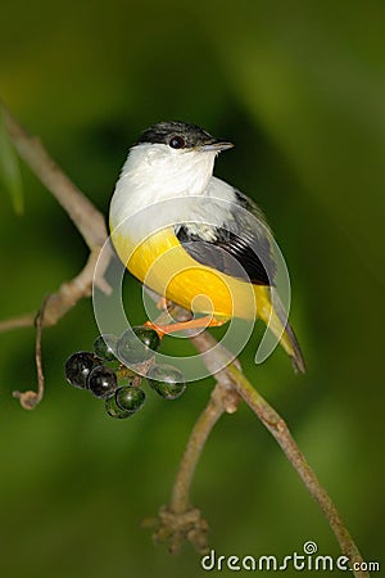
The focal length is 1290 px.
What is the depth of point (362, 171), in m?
0.481
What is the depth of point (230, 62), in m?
0.492
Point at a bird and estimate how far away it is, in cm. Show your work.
Position in the image: (196, 234)
Edge pixels: (135, 141), (297, 370)
Size in the image = sqrt((297 - 135)**2 + (370 - 141)**2) = 281 px
Actual size ~ 9.8 cm
Distance from the camera = focal length * actual size / size in the image = 1290 * 9.8 / 281 = 45.0 cm
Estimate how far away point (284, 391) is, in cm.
55.3
